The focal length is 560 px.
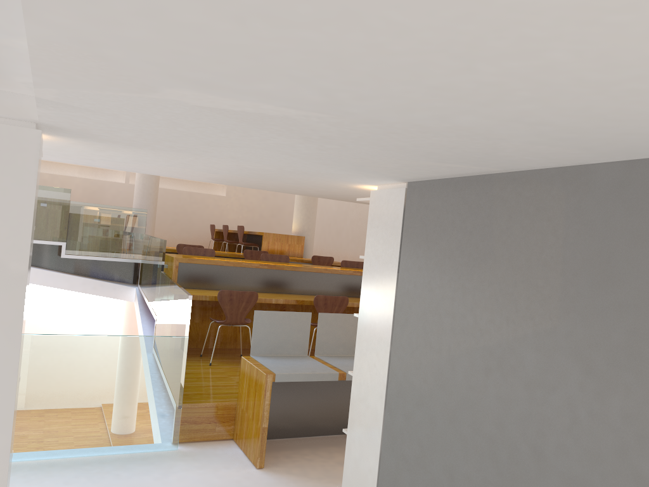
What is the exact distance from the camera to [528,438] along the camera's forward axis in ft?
6.52

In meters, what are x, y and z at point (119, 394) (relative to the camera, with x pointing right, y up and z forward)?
(-1.31, -0.97, 3.60)

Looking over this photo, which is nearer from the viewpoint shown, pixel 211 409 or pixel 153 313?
pixel 211 409

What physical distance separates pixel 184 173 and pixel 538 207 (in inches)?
86.5

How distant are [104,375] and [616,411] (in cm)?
295

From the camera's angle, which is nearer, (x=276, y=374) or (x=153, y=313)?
(x=276, y=374)

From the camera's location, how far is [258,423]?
3625mm

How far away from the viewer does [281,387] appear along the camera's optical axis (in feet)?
13.7

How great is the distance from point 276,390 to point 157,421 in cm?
87

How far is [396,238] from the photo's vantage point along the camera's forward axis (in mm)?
2865

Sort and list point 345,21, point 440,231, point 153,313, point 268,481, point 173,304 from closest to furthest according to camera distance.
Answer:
point 345,21, point 440,231, point 268,481, point 173,304, point 153,313

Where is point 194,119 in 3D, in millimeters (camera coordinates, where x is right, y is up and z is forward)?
(-407, 389, 1766)

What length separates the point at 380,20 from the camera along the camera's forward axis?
863 millimetres

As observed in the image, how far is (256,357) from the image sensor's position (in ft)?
13.3

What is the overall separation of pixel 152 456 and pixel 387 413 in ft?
5.70

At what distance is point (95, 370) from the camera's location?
353 centimetres

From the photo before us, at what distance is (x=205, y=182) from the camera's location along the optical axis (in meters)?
12.9

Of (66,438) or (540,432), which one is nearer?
(540,432)

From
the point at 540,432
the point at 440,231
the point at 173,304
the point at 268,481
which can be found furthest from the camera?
the point at 173,304

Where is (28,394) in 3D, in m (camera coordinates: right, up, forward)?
(-1.78, -0.90, 3.37)

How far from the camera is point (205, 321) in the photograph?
5835 millimetres

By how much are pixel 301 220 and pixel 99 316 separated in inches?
199

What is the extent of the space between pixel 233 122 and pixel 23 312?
1.12 m
